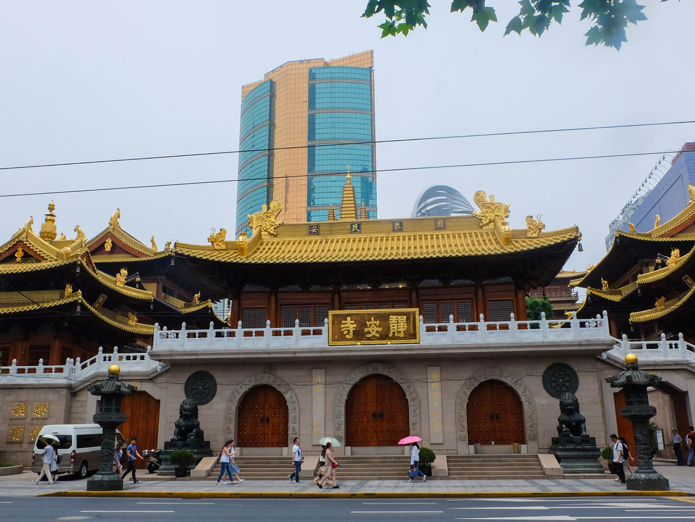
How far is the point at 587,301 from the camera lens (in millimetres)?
35206

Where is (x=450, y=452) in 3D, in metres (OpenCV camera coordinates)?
(3.48, 6.47, 21.20)

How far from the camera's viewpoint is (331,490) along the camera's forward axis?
1612cm

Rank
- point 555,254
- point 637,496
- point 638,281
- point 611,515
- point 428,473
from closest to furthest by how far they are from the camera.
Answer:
point 611,515 < point 637,496 < point 428,473 < point 555,254 < point 638,281

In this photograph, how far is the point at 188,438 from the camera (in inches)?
820

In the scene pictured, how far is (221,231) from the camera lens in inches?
1011

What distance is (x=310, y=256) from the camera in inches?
992

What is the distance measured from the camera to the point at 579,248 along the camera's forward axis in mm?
24025

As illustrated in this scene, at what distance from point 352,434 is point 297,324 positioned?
173 inches

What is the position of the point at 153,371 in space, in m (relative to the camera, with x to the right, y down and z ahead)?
(-7.36, 4.20, 23.41)

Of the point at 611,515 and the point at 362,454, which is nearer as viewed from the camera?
the point at 611,515

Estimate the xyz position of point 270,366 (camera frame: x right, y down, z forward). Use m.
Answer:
(-2.83, 3.83, 22.62)

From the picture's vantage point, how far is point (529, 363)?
21.8m

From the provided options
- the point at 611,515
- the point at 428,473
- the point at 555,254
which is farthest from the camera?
the point at 555,254

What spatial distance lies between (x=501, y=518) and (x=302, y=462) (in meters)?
11.1

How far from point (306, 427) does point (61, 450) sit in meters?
8.06

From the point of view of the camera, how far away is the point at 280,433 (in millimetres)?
22456

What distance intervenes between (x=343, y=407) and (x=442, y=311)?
5.83 meters

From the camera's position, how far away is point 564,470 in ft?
63.4

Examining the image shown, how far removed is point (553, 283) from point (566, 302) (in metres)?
2.93

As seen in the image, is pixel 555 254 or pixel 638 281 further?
pixel 638 281

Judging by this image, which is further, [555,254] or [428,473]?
[555,254]

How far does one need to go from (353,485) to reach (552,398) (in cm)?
816
